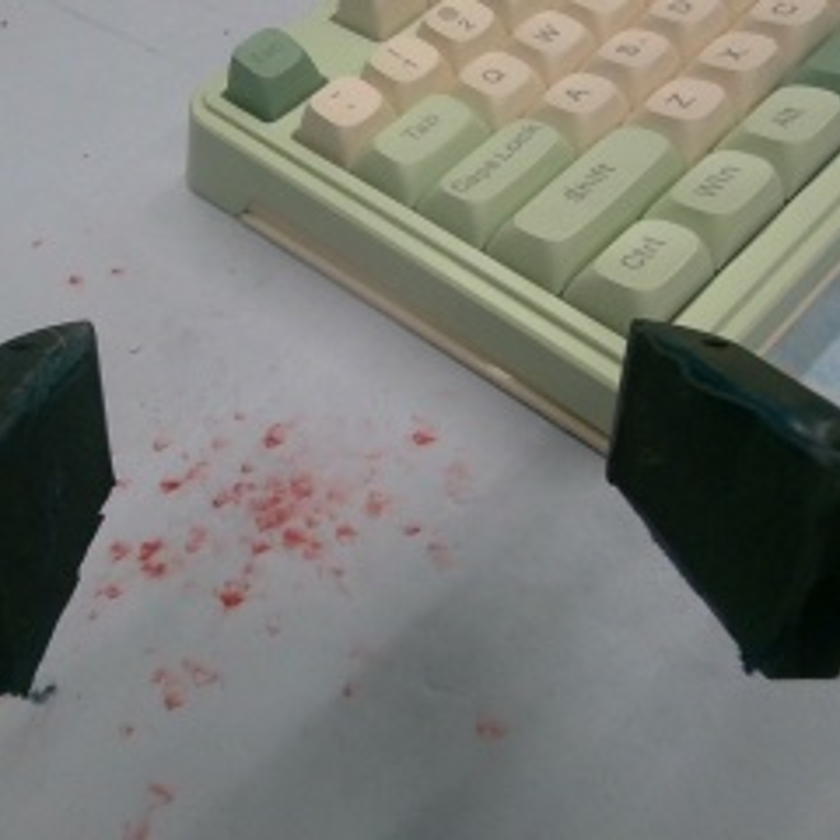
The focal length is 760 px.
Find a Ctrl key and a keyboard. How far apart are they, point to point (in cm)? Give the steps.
Ctrl key: at (649, 271), depth ≈ 13.4 cm
Keyboard: at (551, 166), depth ≈ 15.5 cm
Offset in the image plane ≈ 2.8 cm
Depth offset = 15.5 - 13.4 = 2.1 cm
Straight-line distance = √(offset in the image plane² + depth offset²) = √(2.8² + 2.1²) = 3.5 cm
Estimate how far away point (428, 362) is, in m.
0.169
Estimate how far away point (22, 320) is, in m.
0.203
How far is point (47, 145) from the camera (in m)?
0.249
